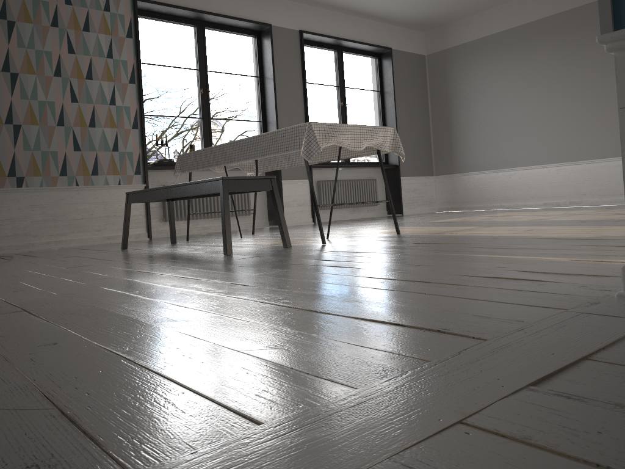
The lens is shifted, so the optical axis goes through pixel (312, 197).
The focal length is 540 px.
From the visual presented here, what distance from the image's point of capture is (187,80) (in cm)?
4030

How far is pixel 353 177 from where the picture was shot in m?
8.21

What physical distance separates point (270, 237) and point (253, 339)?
366cm

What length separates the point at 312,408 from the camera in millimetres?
683

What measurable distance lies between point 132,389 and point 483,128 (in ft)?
26.6

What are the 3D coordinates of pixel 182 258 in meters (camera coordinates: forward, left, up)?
(3.14, 0.76, -0.35)

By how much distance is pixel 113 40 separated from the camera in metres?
5.69

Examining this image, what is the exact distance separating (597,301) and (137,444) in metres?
1.01

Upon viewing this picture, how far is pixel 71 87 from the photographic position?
5.40 meters

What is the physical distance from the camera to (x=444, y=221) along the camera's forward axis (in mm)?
5345

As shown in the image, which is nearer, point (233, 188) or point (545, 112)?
point (233, 188)

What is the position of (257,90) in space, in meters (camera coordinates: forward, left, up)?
(7.14, 0.73, 1.41)

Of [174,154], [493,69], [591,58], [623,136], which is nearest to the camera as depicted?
[623,136]

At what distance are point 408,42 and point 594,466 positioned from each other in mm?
8800

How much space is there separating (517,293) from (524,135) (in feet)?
22.8

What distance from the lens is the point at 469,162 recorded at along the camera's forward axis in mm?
8486

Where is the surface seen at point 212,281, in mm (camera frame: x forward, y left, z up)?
(2003, 372, -312)

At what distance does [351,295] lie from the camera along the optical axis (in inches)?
58.9

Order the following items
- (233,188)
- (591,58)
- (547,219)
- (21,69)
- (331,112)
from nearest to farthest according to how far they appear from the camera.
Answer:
(233,188)
(547,219)
(21,69)
(591,58)
(331,112)

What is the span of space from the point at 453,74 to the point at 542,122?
1.72 metres

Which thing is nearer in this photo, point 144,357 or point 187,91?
point 144,357

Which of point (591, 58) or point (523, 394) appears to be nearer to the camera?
point (523, 394)

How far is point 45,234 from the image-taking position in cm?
517
